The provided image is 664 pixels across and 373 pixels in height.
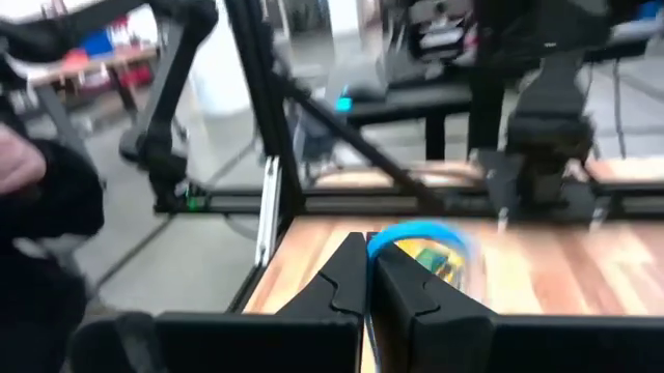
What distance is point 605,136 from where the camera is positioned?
2.388 metres

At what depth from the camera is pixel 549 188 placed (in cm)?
43.0

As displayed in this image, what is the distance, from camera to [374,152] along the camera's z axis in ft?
1.523

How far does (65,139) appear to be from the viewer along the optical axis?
2.647m

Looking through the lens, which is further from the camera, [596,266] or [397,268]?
[596,266]

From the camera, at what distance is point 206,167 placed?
2.828 meters

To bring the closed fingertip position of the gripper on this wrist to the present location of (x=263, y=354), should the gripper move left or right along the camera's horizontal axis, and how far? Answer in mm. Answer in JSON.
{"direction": "left", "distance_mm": 18}

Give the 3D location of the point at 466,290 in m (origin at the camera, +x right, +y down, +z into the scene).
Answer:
(0.148, 0.114, 0.370)

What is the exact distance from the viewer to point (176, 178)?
1.976ft

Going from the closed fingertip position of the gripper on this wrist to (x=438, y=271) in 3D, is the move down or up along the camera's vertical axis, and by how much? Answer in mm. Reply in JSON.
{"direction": "down", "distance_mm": 78}

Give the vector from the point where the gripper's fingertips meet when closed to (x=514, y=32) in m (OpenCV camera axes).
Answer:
(0.079, -0.095, 0.056)

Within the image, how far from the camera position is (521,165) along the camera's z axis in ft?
1.464

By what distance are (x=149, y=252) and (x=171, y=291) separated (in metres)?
0.437

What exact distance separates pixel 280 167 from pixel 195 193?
0.216 m

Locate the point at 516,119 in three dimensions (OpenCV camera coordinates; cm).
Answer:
(22.2, -8.2, 40.5)

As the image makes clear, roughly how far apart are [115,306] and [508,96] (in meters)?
1.831

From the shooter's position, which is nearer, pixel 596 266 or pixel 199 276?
pixel 596 266

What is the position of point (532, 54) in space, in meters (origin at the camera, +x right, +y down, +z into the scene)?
(0.099, -0.066, 0.165)

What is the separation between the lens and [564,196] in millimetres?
445

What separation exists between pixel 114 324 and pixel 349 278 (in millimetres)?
45

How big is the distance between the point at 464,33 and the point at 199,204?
20.95 inches

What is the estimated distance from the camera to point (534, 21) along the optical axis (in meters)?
0.157

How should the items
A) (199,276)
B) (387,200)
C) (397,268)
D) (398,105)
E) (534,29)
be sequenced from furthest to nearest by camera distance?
1. (199,276)
2. (398,105)
3. (387,200)
4. (534,29)
5. (397,268)

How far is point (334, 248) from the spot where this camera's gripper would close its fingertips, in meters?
0.366

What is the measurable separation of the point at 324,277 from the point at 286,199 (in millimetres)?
462

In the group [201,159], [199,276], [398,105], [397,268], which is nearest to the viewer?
[397,268]
